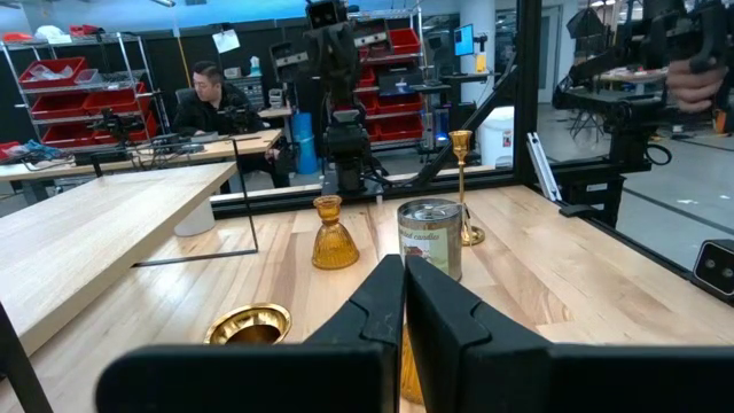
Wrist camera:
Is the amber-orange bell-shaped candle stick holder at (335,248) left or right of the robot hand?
left

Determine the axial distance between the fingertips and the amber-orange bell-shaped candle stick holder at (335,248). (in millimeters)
366 mm

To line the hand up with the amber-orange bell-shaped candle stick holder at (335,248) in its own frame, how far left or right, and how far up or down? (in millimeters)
left 59 mm, down 168 mm

